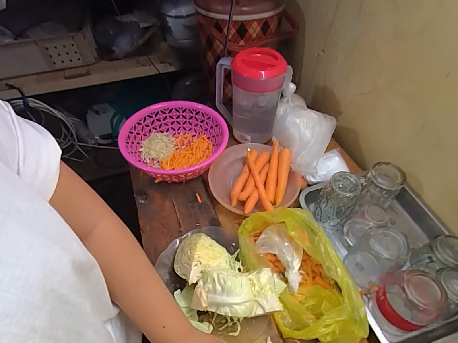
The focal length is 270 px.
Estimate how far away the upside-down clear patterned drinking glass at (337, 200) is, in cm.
56.5
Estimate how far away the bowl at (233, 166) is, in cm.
65.2
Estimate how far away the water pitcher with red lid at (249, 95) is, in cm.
70.5
